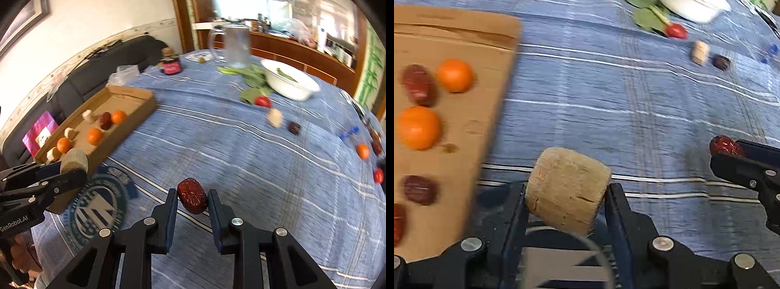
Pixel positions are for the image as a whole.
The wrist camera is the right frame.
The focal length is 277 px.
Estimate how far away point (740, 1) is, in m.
0.537
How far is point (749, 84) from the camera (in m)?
0.330
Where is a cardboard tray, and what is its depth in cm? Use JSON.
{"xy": [443, 27], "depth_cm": 27.4}
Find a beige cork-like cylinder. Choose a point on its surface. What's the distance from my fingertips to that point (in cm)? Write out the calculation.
Where the fingertips would meet: at (566, 190), depth ≈ 13.1 cm
Beige cork-like cylinder: at (567, 189), depth ≈ 9.9 cm
Forward = object depth - fingertip depth = 9.9 - 13.1 = -3.2 cm
Right of the fingertips ≈ 0.0 cm
Down from the fingertips ≈ -0.9 cm
Straight-line distance = sqrt(forward^2 + right^2 + down^2) = sqrt((-3.2)^2 + 0.0^2 + (-0.9)^2) = 3.3 cm
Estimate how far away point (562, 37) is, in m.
0.318
